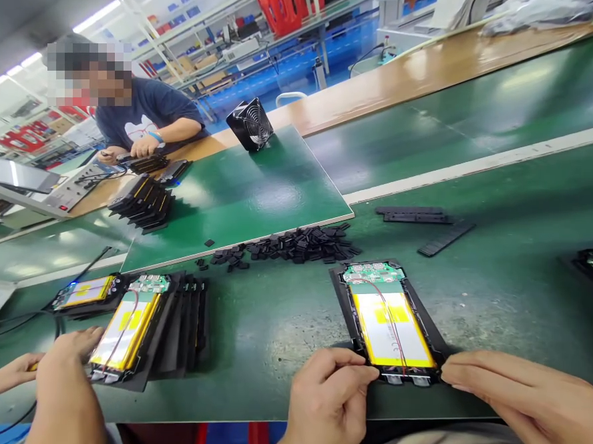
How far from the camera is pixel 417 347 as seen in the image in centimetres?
24.7

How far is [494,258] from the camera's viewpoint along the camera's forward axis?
0.34 metres

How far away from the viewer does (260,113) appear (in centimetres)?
67.9

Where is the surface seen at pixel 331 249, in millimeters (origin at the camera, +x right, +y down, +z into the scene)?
(62, 68, 393)

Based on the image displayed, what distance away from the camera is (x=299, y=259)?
1.329 feet

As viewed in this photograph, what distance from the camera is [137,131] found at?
3.189ft

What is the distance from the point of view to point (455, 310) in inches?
11.99

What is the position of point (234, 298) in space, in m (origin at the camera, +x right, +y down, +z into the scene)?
(-0.121, 0.196, 0.388)

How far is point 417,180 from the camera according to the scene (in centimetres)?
46.6

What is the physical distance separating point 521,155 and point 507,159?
2.2 cm

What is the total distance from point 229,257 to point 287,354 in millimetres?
253

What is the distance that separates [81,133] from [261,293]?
4.16 metres

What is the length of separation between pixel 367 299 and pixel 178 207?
2.062 ft

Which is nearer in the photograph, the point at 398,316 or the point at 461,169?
the point at 398,316

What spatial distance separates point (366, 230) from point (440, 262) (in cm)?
12.8

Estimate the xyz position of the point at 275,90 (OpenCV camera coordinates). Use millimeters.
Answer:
(-489, -3872, 4663)

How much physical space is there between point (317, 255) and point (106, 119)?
1361 millimetres

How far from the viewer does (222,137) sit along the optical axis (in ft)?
3.89

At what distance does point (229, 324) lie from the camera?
359mm
